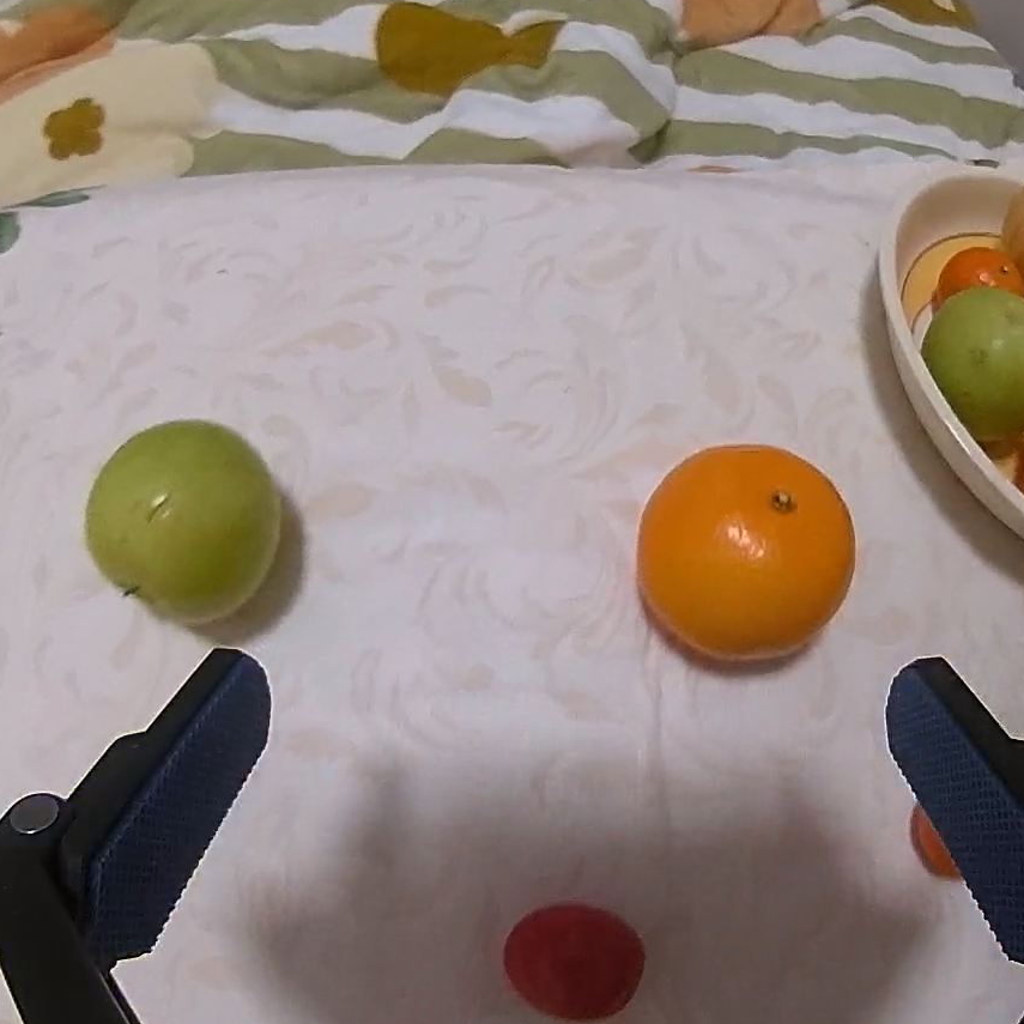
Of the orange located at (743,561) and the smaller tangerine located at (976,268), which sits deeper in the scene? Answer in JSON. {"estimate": "smaller tangerine"}
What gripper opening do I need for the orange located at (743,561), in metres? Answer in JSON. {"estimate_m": 0.055}
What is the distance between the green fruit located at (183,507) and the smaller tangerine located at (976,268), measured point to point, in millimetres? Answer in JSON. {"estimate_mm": 273}
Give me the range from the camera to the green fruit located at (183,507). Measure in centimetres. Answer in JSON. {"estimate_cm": 16.0}
